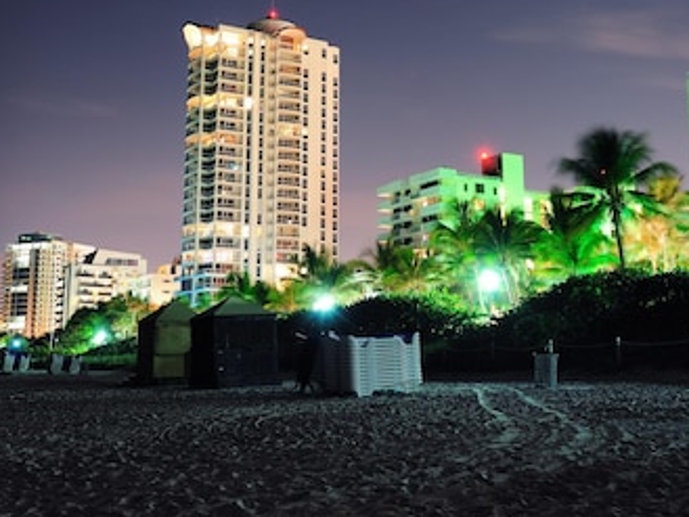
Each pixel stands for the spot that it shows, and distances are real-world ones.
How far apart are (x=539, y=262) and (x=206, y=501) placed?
43.6 meters

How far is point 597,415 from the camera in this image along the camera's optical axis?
1142 centimetres

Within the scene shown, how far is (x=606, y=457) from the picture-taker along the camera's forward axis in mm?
7531

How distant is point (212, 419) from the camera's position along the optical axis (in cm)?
1319

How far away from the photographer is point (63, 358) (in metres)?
45.4

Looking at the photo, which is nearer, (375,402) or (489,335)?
(375,402)

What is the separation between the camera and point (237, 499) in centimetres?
638

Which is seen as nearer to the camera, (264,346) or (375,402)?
(375,402)

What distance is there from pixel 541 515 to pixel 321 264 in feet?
215

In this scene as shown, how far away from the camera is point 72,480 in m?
7.69

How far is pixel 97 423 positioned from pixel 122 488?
21.3 ft

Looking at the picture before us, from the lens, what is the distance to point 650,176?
38679mm

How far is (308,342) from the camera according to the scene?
19782mm

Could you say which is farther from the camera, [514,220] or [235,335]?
[514,220]

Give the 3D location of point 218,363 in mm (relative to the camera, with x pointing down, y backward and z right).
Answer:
(2749, -23143, -3298)

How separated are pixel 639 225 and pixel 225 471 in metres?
46.3

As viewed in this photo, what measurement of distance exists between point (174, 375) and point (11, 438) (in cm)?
1613

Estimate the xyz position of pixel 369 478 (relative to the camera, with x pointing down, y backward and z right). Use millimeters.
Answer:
(1759, -6976, 215)

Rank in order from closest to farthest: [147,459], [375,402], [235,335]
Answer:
1. [147,459]
2. [375,402]
3. [235,335]

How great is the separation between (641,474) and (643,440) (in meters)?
2.10

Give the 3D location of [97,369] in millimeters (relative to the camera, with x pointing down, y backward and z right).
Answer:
(6928, -55856, -15548)

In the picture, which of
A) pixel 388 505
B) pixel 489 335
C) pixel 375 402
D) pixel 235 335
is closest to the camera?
pixel 388 505

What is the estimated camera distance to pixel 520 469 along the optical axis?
7057 millimetres
